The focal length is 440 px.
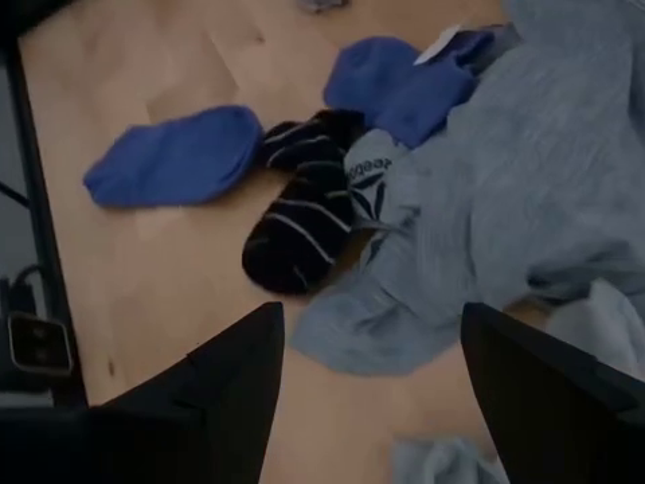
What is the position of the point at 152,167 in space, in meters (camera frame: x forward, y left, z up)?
(0.368, 0.142, 0.063)

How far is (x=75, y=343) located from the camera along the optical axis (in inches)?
13.14

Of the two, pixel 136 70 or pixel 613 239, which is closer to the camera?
pixel 613 239

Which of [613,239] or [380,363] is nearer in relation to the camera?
[613,239]

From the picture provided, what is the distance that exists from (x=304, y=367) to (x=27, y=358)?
0.18 meters

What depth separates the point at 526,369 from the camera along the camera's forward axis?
0.08 m

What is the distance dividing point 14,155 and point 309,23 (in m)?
0.33

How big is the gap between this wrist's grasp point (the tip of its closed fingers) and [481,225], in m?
0.12

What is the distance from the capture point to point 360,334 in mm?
265

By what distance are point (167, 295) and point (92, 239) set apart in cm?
10.1

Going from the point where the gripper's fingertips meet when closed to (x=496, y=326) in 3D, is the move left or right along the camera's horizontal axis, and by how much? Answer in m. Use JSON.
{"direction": "right", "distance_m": 0.023}

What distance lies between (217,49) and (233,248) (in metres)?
0.21

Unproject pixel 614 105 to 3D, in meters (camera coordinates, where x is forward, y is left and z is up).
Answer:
(0.198, -0.135, 0.063)

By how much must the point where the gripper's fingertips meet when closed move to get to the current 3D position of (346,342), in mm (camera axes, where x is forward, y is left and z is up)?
(158, -2, -42)

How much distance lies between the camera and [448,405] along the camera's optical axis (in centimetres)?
24.2

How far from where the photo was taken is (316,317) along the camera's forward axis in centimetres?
27.9

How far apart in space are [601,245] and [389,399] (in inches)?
5.50

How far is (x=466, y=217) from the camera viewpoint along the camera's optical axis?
8.47 inches

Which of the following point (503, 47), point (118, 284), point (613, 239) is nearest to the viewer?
point (613, 239)

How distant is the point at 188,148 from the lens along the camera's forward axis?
36.1 cm

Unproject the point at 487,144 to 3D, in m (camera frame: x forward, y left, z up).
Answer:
(0.214, -0.081, 0.048)

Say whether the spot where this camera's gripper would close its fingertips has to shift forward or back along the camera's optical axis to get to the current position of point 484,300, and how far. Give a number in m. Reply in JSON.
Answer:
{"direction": "forward", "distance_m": 0.113}

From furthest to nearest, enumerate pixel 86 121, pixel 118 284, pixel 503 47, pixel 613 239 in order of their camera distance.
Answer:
pixel 86 121 > pixel 118 284 > pixel 503 47 > pixel 613 239

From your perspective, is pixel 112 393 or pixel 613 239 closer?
pixel 613 239

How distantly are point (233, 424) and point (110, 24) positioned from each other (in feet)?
1.79

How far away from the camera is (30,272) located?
368mm

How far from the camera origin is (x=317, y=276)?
275 millimetres
